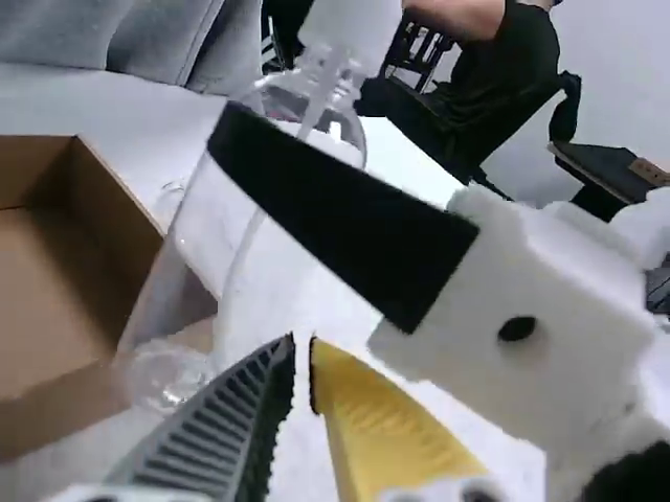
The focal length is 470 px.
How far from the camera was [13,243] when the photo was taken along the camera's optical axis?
0.286 m

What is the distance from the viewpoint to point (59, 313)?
26.5cm

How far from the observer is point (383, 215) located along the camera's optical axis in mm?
93

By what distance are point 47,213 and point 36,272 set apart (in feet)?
0.180

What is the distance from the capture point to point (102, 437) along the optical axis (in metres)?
0.219

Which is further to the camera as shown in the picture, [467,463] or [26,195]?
[26,195]

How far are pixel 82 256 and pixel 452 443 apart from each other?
28.6 cm

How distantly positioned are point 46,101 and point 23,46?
0.058m

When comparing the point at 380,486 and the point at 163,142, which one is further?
the point at 163,142

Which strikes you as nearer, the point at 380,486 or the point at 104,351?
the point at 380,486

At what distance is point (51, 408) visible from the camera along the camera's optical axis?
210 mm

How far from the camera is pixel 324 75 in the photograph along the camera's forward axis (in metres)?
0.135

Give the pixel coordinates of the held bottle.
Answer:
(298, 116)

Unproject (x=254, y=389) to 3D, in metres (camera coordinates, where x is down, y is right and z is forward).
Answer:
(0.030, -0.018, 0.102)

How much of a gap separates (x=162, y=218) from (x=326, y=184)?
26.6 centimetres

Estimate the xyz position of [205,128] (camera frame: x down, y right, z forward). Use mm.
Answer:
(-122, -129, 465)

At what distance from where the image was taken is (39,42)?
40.4cm

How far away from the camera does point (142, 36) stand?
0.451 meters
